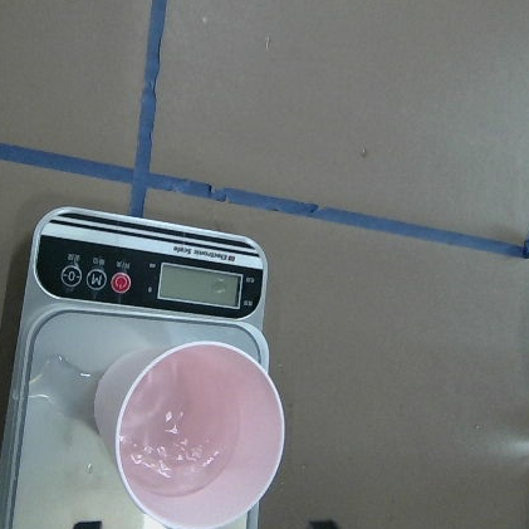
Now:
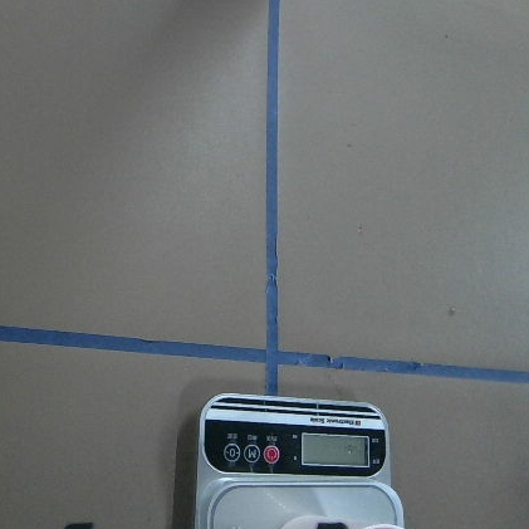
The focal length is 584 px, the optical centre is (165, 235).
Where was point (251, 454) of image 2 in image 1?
[96, 280]
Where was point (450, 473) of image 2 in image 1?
[337, 328]
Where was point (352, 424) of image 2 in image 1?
[224, 259]
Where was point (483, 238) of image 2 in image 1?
[414, 74]
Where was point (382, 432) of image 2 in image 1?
[259, 272]
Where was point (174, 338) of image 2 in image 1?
[16, 141]
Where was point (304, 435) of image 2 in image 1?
[164, 265]
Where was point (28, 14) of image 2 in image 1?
out of view
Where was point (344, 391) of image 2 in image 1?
[225, 226]
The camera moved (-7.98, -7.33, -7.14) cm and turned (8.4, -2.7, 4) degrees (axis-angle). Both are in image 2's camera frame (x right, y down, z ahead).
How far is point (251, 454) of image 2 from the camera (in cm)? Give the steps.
Match in image 1: (96, 280)
Lens distortion: small
With the camera's turn undone = (96, 280) rotated by (-8.4, 2.7, -4) degrees = (129, 371)
Parallax in x = 129 - 251 = -122 px
Pixels from centre = 129 - 165 = -36 px
Depth = (focal length * move right - pixels from centre * move ahead) / parallax = (584 * (-7.98) - (-36) * (-7.14)) / (-122) = (-4660.32 - 257.04) / (-122) = -4917.36 / (-122) = 40.3 cm
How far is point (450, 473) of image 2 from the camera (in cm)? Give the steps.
Match in image 1: (337, 328)
Lens distortion: small
With the camera's turn undone = (337, 328) rotated by (-8.4, 2.7, -4) degrees = (383, 407)
Parallax in x = 383 - 450 = -67 px
Pixels from centre = 383 - 165 = 218 px
Depth = (focal length * move right - pixels from centre * move ahead) / parallax = (584 * (-7.98) - 218 * (-7.14)) / (-67) = (-4660.32 - (-1556.52)) / (-67) = -3103.8 / (-67) = 46.3 cm
